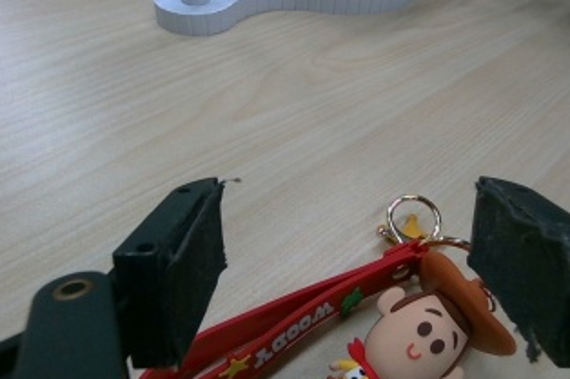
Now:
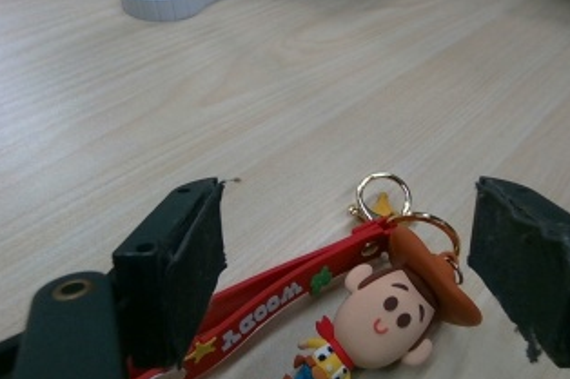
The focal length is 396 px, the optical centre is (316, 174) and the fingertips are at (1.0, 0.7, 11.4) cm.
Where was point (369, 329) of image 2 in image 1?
[402, 353]
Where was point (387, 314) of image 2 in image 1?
[421, 339]
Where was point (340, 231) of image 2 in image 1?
[370, 251]
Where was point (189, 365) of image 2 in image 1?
out of view
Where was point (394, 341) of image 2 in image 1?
[427, 368]
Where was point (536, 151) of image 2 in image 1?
[566, 177]
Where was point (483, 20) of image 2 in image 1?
[511, 44]
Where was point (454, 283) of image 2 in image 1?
[488, 310]
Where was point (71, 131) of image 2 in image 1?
[107, 141]
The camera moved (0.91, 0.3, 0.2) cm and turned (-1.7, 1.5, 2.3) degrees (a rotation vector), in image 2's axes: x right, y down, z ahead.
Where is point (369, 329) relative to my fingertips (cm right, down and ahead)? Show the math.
Match in image 1: (402, 353)
Lens distortion: small
Corrected for the turn = (402, 353) rotated by (1.7, -1.5, -2.3) degrees = (397, 335)
Disparity in x = 397 − 369 = 28 px
Pixels from centre = 397 − 316 = 81 px
Depth = (focal length × move right − pixels from centre × move ahead) / disparity = (396 × 0.91 − 81 × 0.2) / 28 = (360.36 − 16.2) / 28 = 344.16 / 28 = 12.3 cm
Right of the camera = (x − centre x) × depth / focal length = (369 − 316) × 12.3 / 396 = 1.6 cm
Down from the camera = (y − centre y) × depth / focal length = (329 − 174) × 12.3 / 396 = 4.8 cm
From the fingertips = (right, down, depth) − fingertips = (1.6, 4.8, 12.3) − (1.0, 0.7, 11.4) = (0.6, 4.1, 0.9) cm
Between the fingers? no
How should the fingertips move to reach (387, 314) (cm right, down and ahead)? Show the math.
Match in image 1: (421, 339)
Lens distortion: small
Corrected for the turn = (421, 339) rotated by (1.7, -1.5, -2.3) degrees = (415, 320)
Disparity in x = 415 − 387 = 28 px
Pixels from centre = 415 − 316 = 99 px
Depth = (focal length × move right − pixels from centre × move ahead) / disparity = (396 × 0.91 − 99 × 0.2) / 28 = (360.36 − 19.8) / 28 = 340.56 / 28 = 12.2 cm
Right of the camera = (x − centre x) × depth / focal length = (387 − 316) × 12.2 / 396 = 2.2 cm
Down from the camera = (y − centre y) × depth / focal length = (314 − 174) × 12.2 / 396 = 4.3 cm
From the fingertips = (right, down, depth) − fingertips = (2.2, 4.3, 12.2) − (1.0, 0.7, 11.4) = (1.2, 3.6, 0.8) cm
Between the fingers? no
